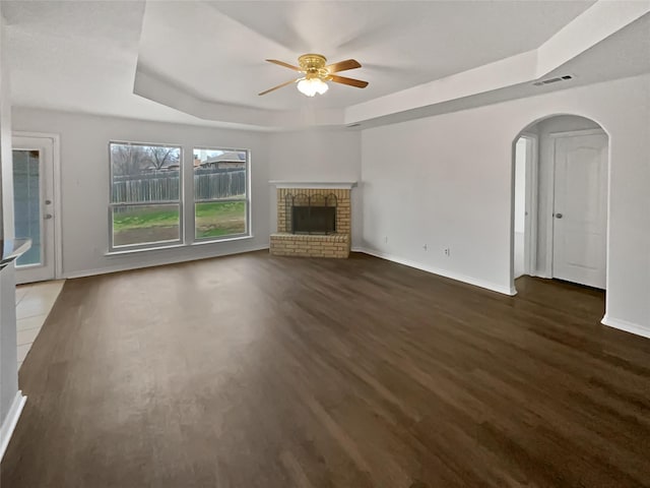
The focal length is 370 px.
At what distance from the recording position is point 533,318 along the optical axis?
388 centimetres

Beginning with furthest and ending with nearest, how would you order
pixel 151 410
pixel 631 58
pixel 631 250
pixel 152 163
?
pixel 152 163 > pixel 631 250 > pixel 631 58 > pixel 151 410

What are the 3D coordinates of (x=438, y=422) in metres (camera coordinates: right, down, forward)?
(0.67, 1.05, 2.19)

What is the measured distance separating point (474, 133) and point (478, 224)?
1.22 meters

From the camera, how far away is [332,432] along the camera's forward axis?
2.11 metres

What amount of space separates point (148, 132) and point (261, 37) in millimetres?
3703

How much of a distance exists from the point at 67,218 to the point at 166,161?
5.82 feet

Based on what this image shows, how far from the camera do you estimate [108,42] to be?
9.28 feet

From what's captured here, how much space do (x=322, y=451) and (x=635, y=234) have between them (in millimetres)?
3486

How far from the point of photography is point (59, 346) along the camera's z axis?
3.23m

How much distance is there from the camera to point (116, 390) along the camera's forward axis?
253cm

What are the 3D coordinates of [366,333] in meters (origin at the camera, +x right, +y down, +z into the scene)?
(0.39, 0.85, 3.50)

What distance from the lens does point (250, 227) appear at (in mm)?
7598

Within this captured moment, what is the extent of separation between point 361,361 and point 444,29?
2845mm

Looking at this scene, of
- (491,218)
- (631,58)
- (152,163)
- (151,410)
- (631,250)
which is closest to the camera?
(151,410)

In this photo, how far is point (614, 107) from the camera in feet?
11.6

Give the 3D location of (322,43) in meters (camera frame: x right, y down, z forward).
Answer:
(-0.02, -1.86, 3.44)

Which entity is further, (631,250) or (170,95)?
(170,95)

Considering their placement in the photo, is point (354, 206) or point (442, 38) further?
point (354, 206)

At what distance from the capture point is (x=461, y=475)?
179 cm

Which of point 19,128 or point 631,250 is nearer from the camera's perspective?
point 631,250

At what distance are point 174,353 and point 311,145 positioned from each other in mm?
5289

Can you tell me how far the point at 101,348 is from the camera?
10.5ft
